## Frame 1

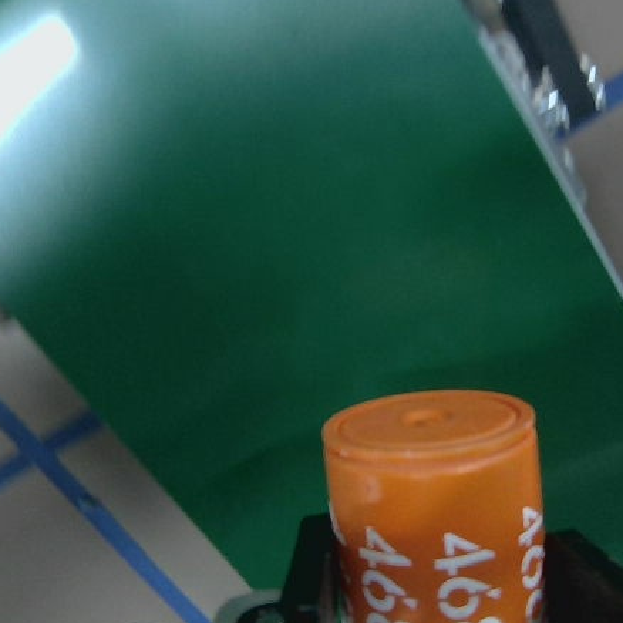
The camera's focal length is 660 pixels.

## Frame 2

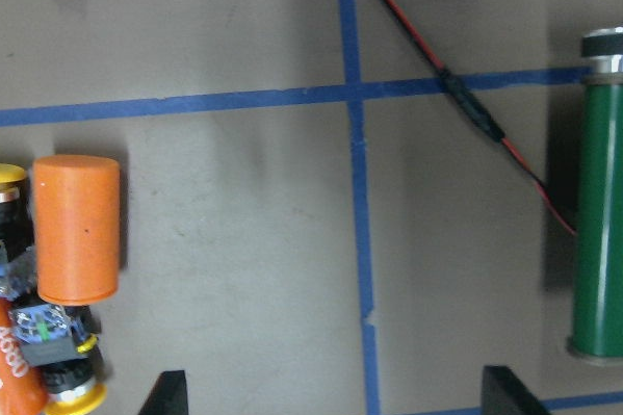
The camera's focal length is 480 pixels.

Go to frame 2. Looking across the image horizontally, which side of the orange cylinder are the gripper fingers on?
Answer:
right
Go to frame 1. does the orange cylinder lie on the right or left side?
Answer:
right
